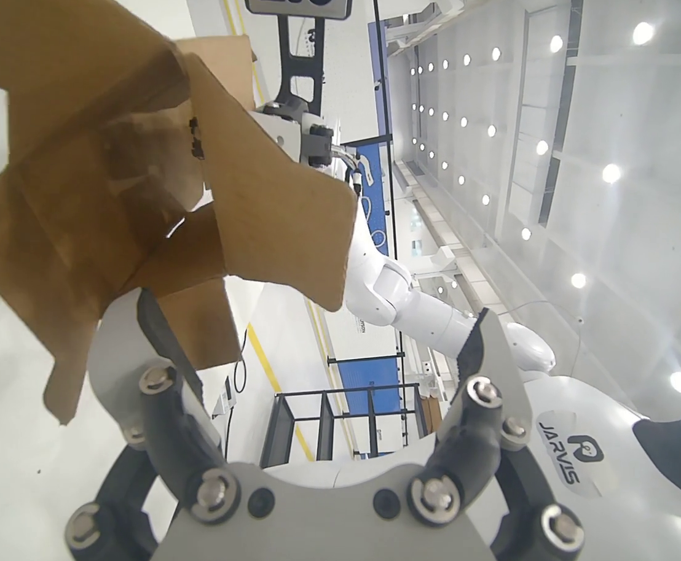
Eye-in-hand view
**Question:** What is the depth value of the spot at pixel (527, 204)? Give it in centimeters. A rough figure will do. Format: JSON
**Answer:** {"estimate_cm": 455}

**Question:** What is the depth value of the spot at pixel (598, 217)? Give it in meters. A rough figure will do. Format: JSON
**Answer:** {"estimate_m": 3.46}

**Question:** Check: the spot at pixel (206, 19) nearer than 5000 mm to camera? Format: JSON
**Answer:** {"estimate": true}

